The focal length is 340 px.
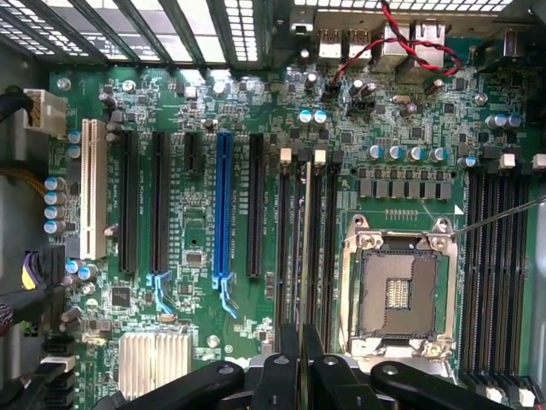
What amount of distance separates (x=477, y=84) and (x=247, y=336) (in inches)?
8.81

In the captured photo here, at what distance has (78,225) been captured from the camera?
218 millimetres

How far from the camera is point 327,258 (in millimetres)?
219

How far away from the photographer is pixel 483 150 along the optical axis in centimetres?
21.6

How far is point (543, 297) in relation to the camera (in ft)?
0.709

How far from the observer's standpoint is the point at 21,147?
0.665 feet

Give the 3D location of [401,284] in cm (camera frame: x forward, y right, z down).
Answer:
(22.1, 8.5, 5.0)

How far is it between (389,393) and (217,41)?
0.180m

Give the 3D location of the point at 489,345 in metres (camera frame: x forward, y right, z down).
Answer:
(0.222, 0.145, 0.091)

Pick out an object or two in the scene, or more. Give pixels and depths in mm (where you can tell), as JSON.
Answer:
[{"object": "green board", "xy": [192, 231], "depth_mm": 220}, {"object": "ram", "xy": [302, 283]}]

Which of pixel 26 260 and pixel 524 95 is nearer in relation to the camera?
pixel 26 260

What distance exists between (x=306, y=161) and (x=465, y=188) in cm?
11.0

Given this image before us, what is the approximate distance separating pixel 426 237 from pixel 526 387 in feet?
0.371

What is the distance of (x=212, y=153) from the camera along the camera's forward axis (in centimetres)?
21.8

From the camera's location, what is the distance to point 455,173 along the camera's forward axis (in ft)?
0.720

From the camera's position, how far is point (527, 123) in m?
0.219

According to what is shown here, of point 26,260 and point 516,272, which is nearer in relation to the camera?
point 26,260
